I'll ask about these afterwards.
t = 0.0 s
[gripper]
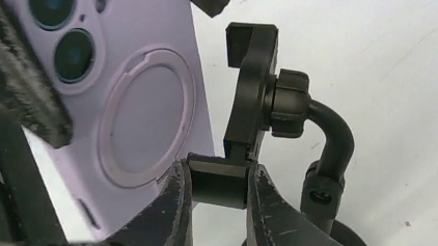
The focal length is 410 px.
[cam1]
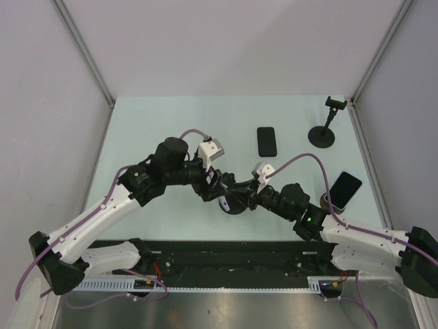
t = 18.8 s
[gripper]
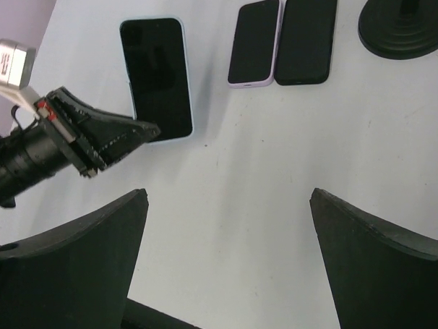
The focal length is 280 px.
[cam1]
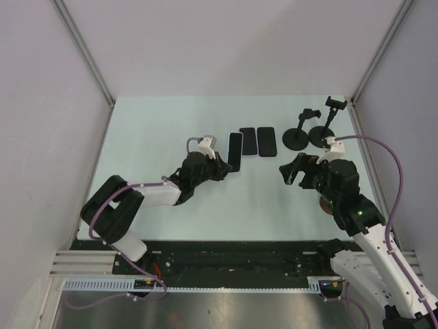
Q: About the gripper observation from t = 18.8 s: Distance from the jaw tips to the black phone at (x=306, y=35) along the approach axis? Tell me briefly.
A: Something like 31.3 cm.
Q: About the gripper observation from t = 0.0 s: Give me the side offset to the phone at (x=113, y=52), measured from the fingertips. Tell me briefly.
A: Maybe 3.7 cm to the left.
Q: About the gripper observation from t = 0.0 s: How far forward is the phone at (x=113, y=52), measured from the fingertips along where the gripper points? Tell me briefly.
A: 2.4 cm in the pointing direction.
